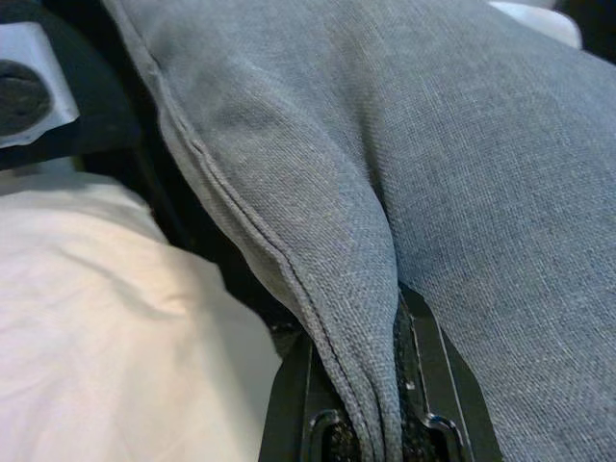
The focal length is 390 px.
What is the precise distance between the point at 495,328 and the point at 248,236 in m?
0.062

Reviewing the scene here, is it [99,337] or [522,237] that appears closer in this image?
[522,237]

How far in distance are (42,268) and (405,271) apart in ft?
1.067

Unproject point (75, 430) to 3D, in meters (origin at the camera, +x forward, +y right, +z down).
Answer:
(0.235, -0.143, 0.123)

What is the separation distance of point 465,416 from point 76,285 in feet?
1.076

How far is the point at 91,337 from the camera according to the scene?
280 millimetres

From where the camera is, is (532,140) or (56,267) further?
(56,267)

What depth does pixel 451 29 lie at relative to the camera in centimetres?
12.9

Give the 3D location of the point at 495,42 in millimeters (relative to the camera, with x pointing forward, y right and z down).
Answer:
(126, 58, -59)

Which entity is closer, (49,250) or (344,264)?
(344,264)

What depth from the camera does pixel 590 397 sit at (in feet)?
0.262

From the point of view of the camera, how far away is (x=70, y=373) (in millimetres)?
256

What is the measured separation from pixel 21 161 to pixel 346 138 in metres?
0.386

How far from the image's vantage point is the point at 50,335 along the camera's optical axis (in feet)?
0.894

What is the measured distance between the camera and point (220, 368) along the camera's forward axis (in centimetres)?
31.4

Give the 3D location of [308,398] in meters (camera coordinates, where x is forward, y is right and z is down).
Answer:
(0.066, -0.001, 0.029)

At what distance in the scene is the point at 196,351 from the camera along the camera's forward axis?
1.009 feet

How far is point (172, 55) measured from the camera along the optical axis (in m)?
0.152

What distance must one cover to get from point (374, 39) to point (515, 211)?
0.075 meters

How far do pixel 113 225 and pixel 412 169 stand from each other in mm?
347

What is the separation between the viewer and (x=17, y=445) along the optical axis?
0.221 meters

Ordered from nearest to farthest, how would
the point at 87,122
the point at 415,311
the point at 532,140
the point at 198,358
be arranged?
1. the point at 415,311
2. the point at 532,140
3. the point at 198,358
4. the point at 87,122

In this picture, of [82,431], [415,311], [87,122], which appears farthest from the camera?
[87,122]
